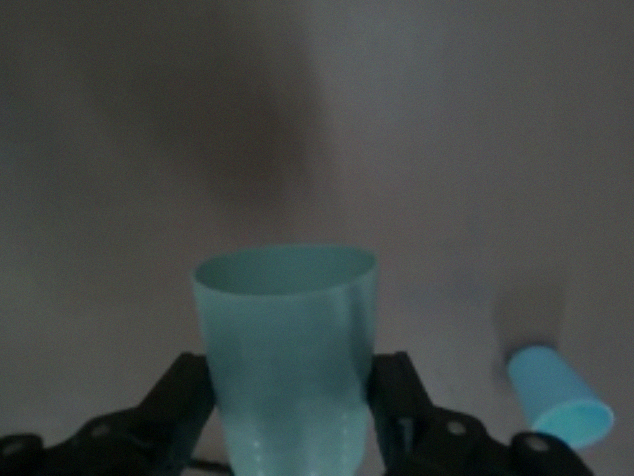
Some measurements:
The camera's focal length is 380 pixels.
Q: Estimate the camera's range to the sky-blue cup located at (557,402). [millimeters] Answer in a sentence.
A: The depth is 361 mm.
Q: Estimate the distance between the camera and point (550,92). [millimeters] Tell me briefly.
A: Maybe 295 mm.
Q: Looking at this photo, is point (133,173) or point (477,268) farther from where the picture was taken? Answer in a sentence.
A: My answer is point (477,268).
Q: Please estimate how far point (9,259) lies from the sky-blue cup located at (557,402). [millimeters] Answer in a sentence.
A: It comes to 538 mm.
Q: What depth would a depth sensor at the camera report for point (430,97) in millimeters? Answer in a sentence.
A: Its depth is about 295 mm.
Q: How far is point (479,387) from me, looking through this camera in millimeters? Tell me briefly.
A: 464 mm.
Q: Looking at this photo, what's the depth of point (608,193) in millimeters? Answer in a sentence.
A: The depth is 339 mm.
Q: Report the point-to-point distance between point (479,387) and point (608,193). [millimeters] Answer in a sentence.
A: They're about 261 mm apart.
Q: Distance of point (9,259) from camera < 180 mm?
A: no
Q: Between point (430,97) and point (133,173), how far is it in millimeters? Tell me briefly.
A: Roughly 250 mm in a straight line.
